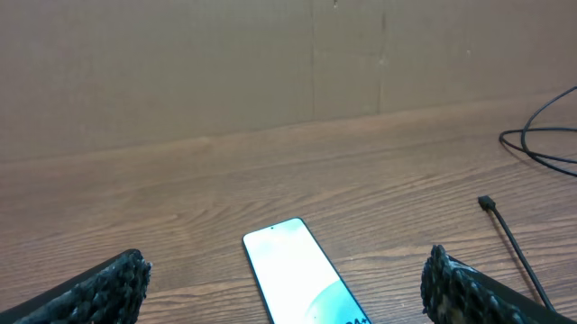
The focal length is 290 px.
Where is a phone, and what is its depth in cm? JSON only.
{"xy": [305, 292], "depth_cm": 26.7}
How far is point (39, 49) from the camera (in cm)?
49.9
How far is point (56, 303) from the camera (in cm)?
6.2
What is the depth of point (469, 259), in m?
0.296
